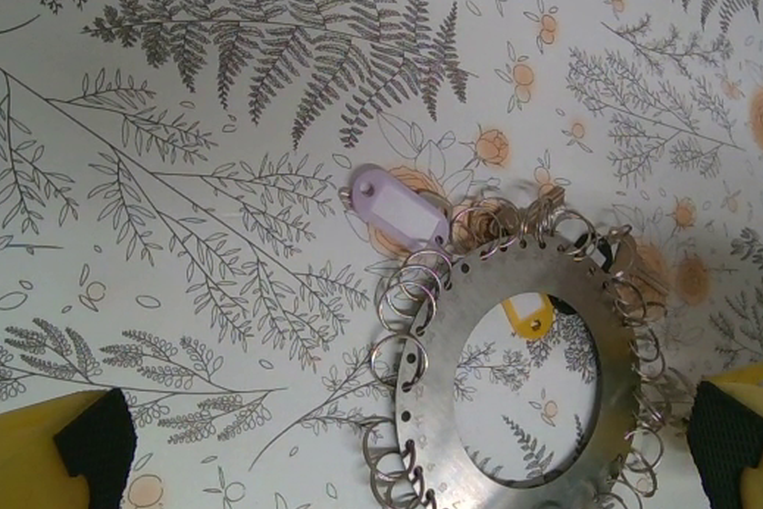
### Which way, leftward or rightward in the camera's view, must the yellow tag @ column 529, row 318 be slid to knock into the lilac tag @ column 397, row 208?
leftward

### Which way should the yellow tag @ column 529, row 318 be pushed to move it toward the middle of the photo, right or left?
left

### A horizontal line sweeps down the photo from the top edge. Which of the yellow tag @ column 529, row 318 or the lilac tag @ column 397, row 208 does it touch first?
the lilac tag

